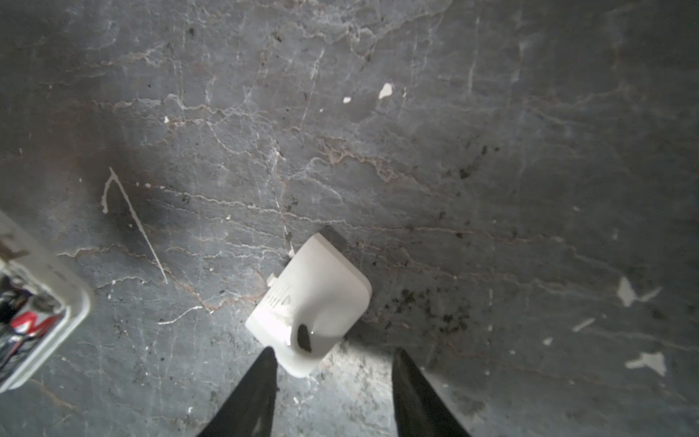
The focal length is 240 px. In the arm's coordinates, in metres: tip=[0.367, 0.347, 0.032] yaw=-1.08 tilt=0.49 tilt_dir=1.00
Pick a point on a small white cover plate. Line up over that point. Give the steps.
Small white cover plate: pixel (309, 302)
Where the gripper would land: (337, 346)
Offset right in the picture ≈ -0.011 m
Offset up in the picture ≈ 0.018 m
Picture right, in the arm's axes = (cos(yaw), sin(yaw)) = (cos(-1.08), sin(-1.08)) = (0.471, -0.882)
Picture up, in the arm's axes = (-sin(yaw), cos(yaw)) = (0.882, 0.471)
Move = offset right × picture right + offset up × picture up = -0.011 × (0.471, -0.882) + 0.018 × (0.882, 0.471) = (0.011, 0.018) m
Goal = tip + move = (0.367, 0.347) + (0.011, 0.018) = (0.378, 0.365) m
Length of the move = √(0.011² + 0.018²) = 0.021 m
Lined up before moving (within 0.02 m)? 0.021 ≥ 0.02, so no
